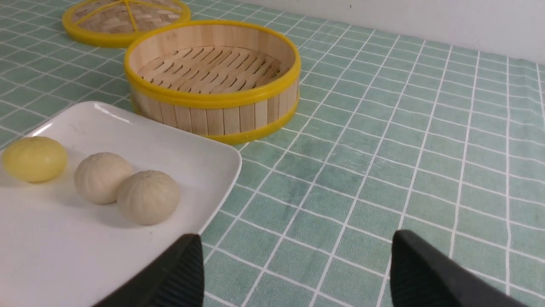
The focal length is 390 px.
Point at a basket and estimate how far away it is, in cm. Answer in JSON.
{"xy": [213, 69], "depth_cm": 55.2}
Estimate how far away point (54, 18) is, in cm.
74.0
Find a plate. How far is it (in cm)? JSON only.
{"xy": [74, 250], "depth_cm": 33.2}
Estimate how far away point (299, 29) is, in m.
0.75
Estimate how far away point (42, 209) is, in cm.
36.5
